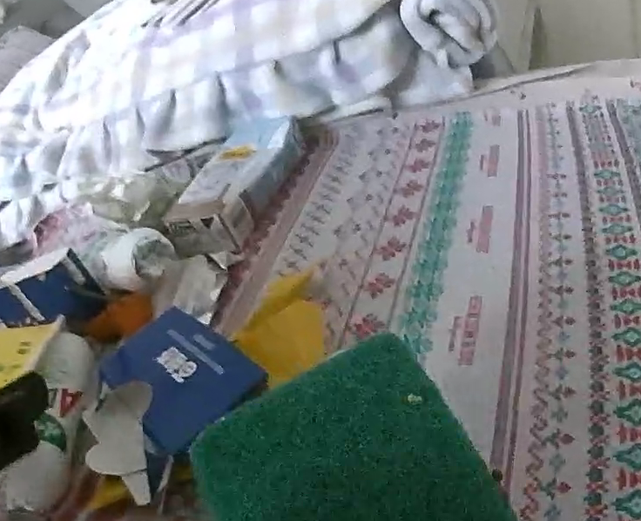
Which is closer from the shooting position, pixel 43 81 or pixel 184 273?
pixel 184 273

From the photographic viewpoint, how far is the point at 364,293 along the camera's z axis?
10.29 inches

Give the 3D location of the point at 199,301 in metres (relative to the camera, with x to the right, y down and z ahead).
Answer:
(-0.065, 0.020, 0.285)

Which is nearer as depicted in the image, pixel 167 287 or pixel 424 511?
pixel 424 511

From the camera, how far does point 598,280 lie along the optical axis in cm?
21.3

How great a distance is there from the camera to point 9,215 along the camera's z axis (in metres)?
0.593

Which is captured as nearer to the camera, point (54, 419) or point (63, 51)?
point (54, 419)

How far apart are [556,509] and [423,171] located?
0.763 feet

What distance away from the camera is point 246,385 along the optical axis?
187 millimetres

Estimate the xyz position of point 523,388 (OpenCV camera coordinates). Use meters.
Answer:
(0.075, 0.045, 0.184)

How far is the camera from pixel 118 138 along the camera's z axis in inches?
18.07

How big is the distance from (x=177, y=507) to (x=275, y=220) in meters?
0.198

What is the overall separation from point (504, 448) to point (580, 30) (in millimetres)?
1767

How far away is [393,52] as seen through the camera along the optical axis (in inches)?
14.23

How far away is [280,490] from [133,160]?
41.0 cm

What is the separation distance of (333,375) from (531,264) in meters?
0.151

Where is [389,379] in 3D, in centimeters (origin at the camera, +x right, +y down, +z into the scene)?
(1.5, 2.6, 11.3)

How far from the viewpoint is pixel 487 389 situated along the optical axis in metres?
0.190

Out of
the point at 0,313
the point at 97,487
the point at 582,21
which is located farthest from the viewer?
the point at 582,21

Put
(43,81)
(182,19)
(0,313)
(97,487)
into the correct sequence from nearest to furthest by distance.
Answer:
(97,487) < (0,313) < (182,19) < (43,81)

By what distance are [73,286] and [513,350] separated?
262 millimetres

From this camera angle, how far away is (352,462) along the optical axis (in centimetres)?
10.2

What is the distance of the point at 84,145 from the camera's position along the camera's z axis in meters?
0.473
